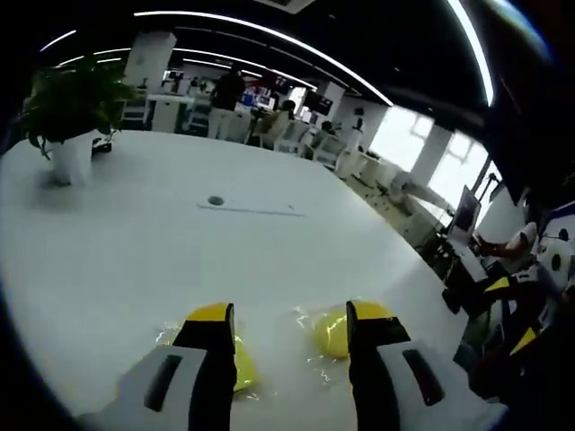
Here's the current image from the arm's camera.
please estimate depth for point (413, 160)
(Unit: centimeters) ~403.1 centimeters.
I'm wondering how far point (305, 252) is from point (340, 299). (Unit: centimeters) ~12.9 centimeters.
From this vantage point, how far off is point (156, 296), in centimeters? ~19.9 centimeters.
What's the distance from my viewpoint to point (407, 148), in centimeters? ~415.3 centimeters.
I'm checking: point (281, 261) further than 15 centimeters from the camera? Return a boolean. True
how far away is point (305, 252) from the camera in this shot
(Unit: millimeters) ~410 millimeters.
